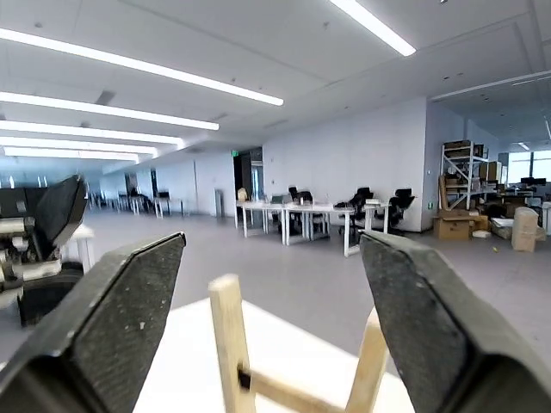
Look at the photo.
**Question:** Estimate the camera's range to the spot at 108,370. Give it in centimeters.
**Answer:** 6.1 cm.

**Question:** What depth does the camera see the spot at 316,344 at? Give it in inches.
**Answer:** 21.4 in.

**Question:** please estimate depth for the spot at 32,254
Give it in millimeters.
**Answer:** 196 mm.

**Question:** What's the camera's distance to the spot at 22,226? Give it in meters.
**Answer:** 0.196 m.

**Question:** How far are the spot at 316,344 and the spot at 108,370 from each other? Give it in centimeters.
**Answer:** 54.4 cm.

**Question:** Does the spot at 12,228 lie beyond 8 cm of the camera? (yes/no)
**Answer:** Yes.

